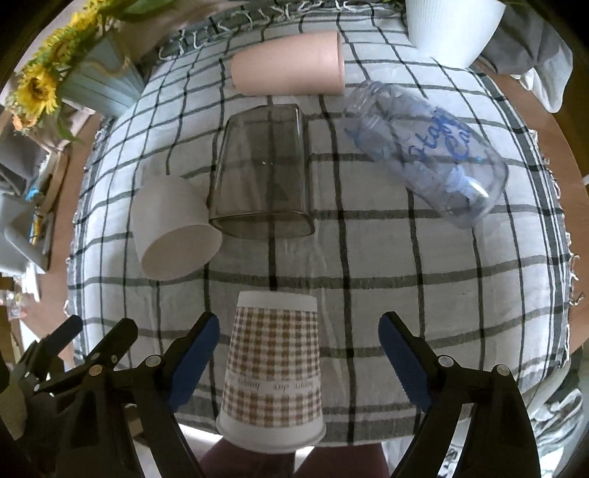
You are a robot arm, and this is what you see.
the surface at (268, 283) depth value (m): 0.18
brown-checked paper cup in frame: Y.
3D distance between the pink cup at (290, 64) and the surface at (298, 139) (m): 0.10
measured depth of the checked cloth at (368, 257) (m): 0.17
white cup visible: Y.
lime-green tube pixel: Not found.
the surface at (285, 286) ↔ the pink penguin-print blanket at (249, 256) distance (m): Not in the image.
